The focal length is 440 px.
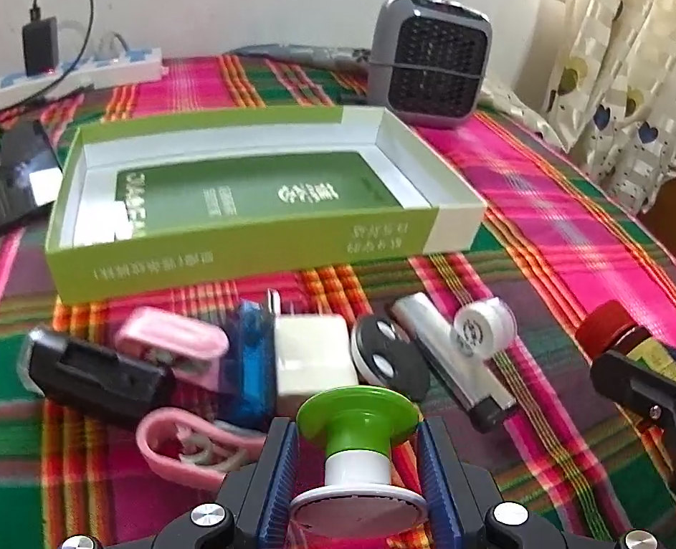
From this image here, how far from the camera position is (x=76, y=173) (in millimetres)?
247

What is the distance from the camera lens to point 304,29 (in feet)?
1.889

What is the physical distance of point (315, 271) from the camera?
236 mm

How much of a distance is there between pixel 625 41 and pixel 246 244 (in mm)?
673

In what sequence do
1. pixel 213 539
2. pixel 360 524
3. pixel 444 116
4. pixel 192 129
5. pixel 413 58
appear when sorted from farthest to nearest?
pixel 444 116 → pixel 413 58 → pixel 192 129 → pixel 360 524 → pixel 213 539

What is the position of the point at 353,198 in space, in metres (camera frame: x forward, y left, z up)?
(0.294, -0.010, 0.051)

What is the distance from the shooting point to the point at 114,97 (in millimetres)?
402

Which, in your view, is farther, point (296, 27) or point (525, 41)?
point (525, 41)

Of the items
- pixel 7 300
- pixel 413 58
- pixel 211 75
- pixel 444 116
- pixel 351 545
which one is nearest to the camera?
pixel 351 545

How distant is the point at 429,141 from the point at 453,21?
0.123 metres

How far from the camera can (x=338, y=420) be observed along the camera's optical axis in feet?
0.355

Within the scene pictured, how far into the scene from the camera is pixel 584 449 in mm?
174

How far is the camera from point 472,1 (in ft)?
1.973

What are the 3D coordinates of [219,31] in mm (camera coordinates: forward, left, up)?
(543, 169, 346)

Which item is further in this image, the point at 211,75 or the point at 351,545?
the point at 211,75

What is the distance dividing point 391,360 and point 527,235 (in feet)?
0.616

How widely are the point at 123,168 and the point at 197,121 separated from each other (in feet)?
0.207

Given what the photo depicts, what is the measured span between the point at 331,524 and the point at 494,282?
19.4cm

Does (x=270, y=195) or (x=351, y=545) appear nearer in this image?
(x=351, y=545)

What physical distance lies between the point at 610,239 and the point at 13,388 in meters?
0.430

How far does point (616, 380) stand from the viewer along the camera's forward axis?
0.476 feet

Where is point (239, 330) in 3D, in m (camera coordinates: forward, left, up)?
(0.169, 0.039, -0.021)

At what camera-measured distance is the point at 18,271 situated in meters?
0.202
